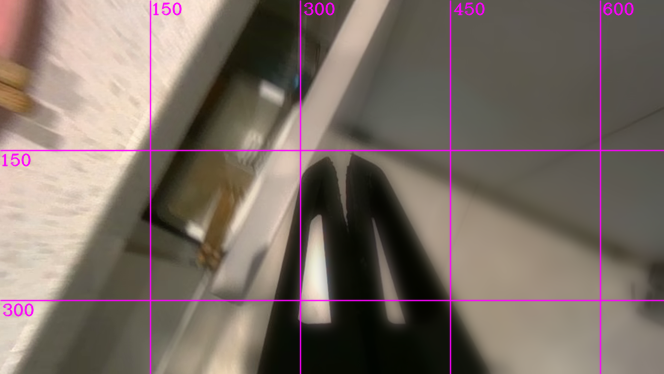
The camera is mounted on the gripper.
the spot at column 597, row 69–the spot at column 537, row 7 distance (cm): 10.8
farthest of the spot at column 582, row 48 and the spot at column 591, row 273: spot at column 591, row 273
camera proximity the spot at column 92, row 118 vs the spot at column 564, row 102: spot at column 92, row 118
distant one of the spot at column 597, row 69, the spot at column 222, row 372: spot at column 222, row 372
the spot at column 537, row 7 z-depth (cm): 48.3
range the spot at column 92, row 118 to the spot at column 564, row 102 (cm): 56.4
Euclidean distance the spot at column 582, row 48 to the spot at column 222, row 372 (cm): 83.7
